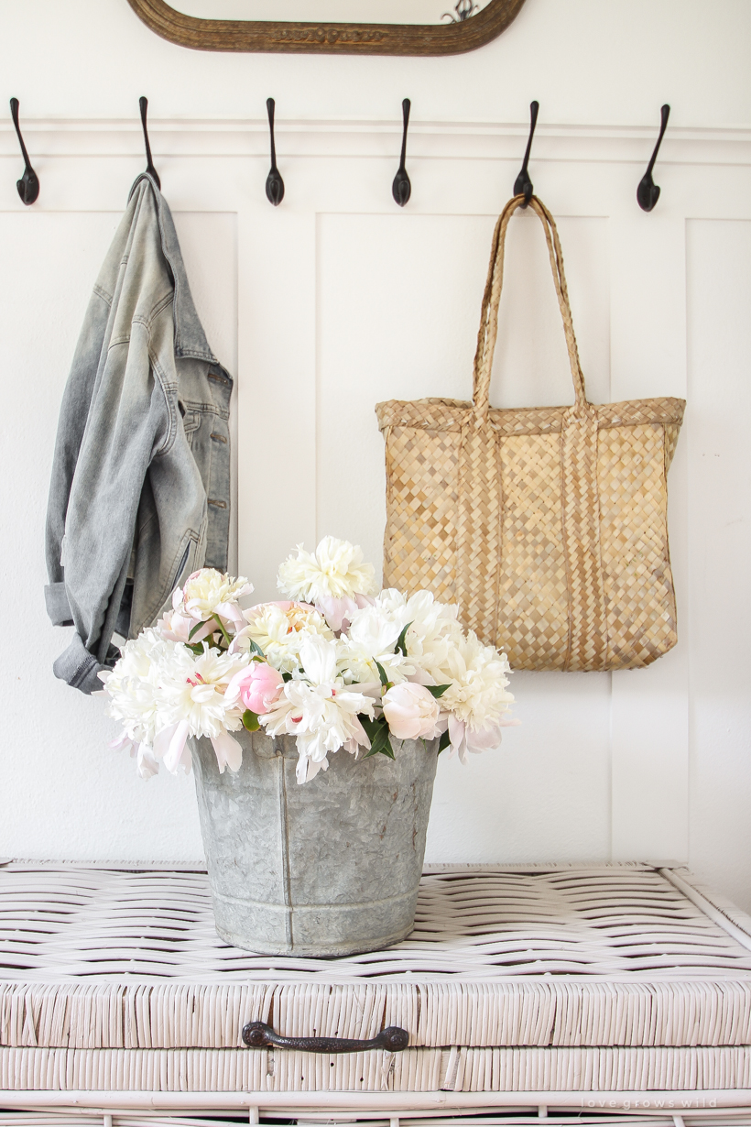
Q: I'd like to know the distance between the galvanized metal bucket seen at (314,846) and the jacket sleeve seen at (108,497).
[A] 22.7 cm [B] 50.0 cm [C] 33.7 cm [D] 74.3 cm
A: [B] 50.0 cm
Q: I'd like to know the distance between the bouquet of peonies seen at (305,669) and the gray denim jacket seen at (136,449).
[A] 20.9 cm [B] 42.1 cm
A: [B] 42.1 cm
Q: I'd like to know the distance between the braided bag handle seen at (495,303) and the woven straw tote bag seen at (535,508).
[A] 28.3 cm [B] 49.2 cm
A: [A] 28.3 cm
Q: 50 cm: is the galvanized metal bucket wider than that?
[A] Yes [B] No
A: [B] No
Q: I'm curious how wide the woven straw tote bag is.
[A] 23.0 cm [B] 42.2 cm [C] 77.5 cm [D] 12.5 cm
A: [B] 42.2 cm
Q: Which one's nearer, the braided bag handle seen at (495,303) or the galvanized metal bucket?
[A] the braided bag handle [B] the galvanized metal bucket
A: [B] the galvanized metal bucket
